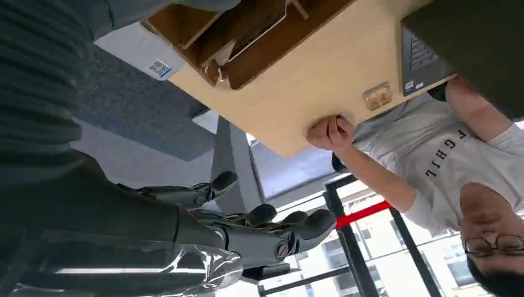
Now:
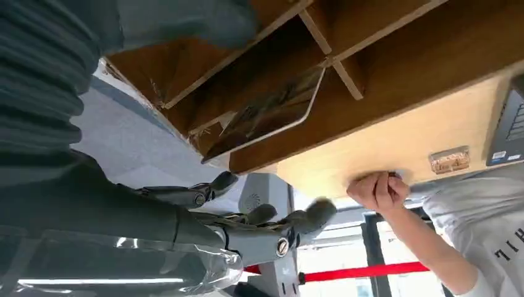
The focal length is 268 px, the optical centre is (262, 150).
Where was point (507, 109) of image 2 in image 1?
[404, 43]
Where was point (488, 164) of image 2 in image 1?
[404, 94]
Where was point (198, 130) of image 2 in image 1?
[207, 62]
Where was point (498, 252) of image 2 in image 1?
[428, 172]
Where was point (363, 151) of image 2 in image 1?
[313, 98]
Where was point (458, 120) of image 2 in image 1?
[375, 59]
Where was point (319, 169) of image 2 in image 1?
[282, 122]
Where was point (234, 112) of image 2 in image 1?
[233, 42]
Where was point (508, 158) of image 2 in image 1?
[416, 86]
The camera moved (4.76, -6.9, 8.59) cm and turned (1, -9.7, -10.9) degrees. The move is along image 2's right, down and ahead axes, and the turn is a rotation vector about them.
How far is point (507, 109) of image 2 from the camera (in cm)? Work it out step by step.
Same point in image 1: (404, 43)
Lens distortion: small
Without the rotation = (404, 43) rotated by (-1, 9.7, 10.9) degrees = (487, 72)
Shift in y = 72 − 109 = -37 px
Pixels from centre = 72 − 150 = -78 px
Depth = (focal length × move down − pixels from centre × move ahead) ÷ shift = (268 × (-6.9) − (-78) × 8.59) ÷ (-37) = (-1849.2 − (-670.02)) ÷ (-37) = -1179.18 ÷ (-37) = 31.9 cm
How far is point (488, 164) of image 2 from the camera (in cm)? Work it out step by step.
Same point in image 1: (404, 94)
Lens distortion: small
Without the rotation = (404, 94) rotated by (-1, 9.7, 10.9) degrees = (477, 128)
Shift in y = 128 − 164 = -36 px
Pixels from centre = 128 − 150 = -22 px
Depth = (focal length × move down − pixels from centre × move ahead) ÷ shift = (268 × (-6.9) − (-22) × 8.59) ÷ (-36) = (-1849.2 − (-188.98)) ÷ (-36) = -1660.22 ÷ (-36) = 46.1 cm
